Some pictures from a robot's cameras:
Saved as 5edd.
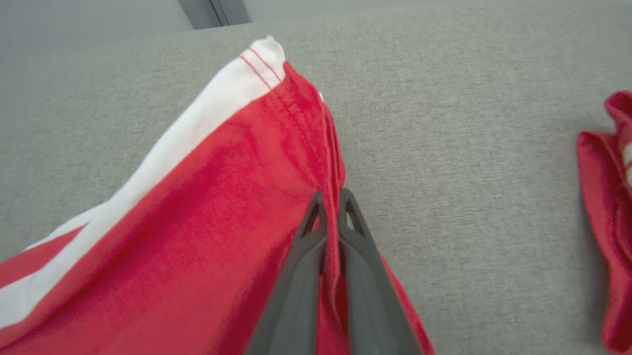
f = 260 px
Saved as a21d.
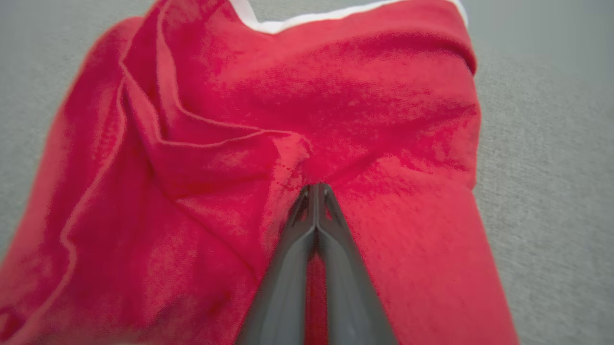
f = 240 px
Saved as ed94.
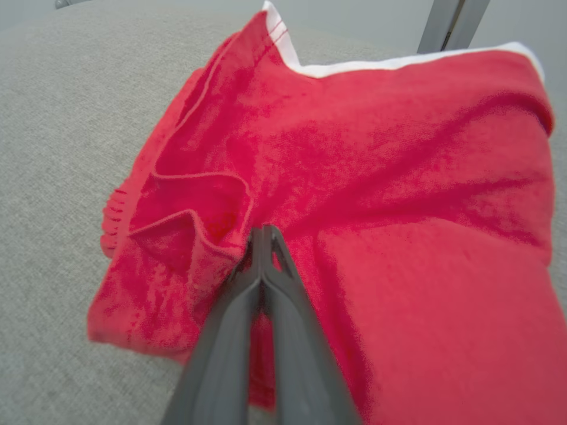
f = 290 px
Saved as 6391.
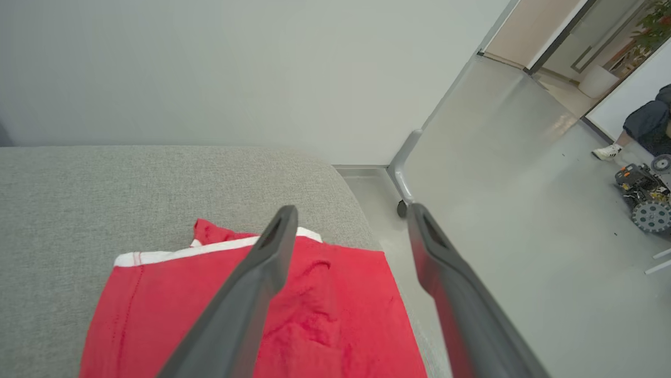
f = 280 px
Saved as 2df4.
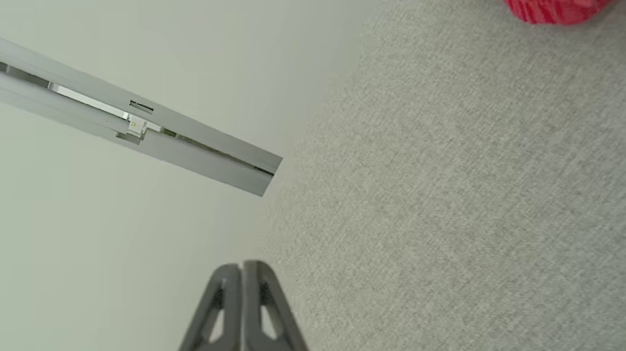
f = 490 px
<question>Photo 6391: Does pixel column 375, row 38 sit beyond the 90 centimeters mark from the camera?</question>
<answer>No.</answer>
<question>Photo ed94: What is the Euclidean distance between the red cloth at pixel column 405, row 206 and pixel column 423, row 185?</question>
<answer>Taking depth into account, the red cloth at pixel column 405, row 206 and pixel column 423, row 185 are 1.0 centimeters apart.</answer>
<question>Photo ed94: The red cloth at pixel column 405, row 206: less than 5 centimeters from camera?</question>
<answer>No.</answer>
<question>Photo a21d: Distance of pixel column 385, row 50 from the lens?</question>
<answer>Seen from the camera, pixel column 385, row 50 lies at a depth of 10.1 centimeters.</answer>
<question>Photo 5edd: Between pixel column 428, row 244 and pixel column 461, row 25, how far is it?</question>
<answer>Taking depth into account, pixel column 461, row 25 and pixel column 428, row 244 are 17.6 centimeters apart.</answer>
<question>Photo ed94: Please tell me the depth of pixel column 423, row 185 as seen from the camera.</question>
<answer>Pixel column 423, row 185 lies at roughly 11.3 centimeters from the camera.</answer>
